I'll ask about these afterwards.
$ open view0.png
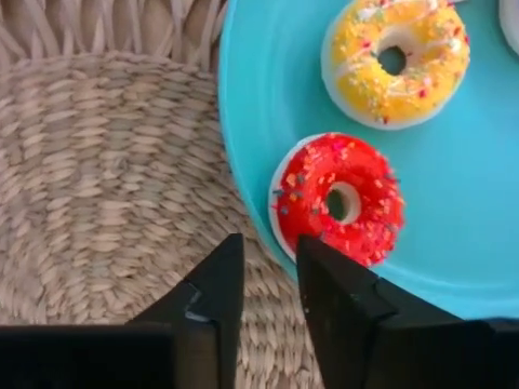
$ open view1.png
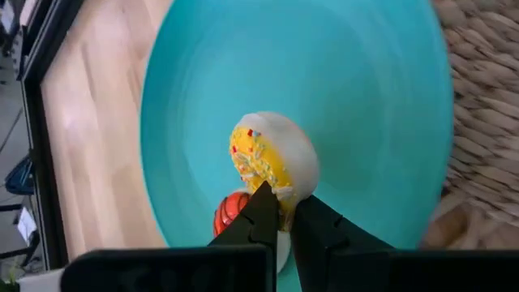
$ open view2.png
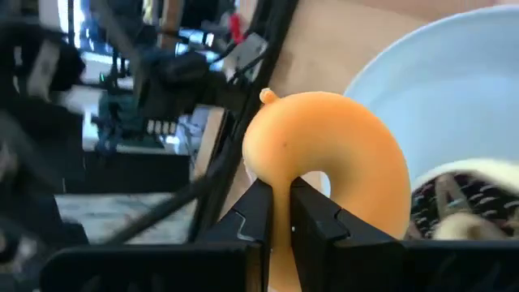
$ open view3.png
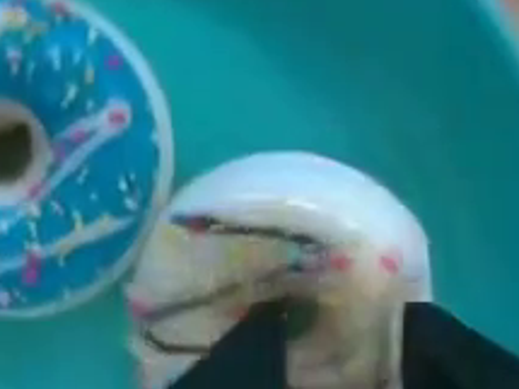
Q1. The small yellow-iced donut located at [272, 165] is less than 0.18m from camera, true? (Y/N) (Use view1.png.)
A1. Y.

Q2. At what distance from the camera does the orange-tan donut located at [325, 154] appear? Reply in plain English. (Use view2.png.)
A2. The distance from the camera to the orange-tan donut located at [325, 154] is 0.096m.

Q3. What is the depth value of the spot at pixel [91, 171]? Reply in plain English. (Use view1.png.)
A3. From where the picture was taken, the spot at pixel [91, 171] is about 0.285m away.

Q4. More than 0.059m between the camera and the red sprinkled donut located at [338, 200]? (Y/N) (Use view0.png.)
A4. Y.

